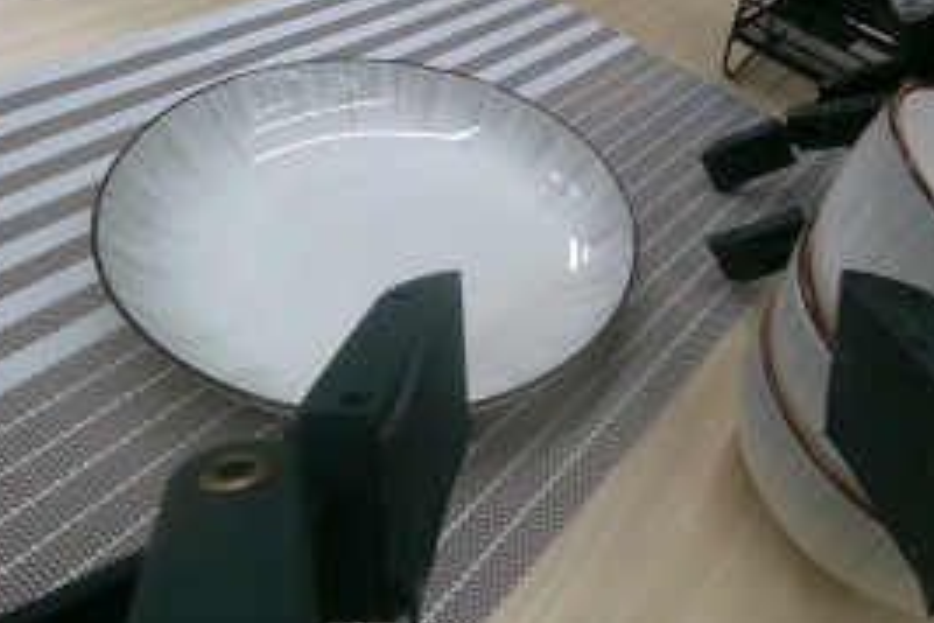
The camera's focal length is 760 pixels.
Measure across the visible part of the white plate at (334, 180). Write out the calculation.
Physical size ≈ 17.8 cm
Edge pixels: (95, 242), (630, 223)
Size in the image = √((630 - 95)² + (242 - 223)²) = 535 px
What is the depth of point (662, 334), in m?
0.29
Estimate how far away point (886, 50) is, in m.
0.46
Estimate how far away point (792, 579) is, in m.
0.24
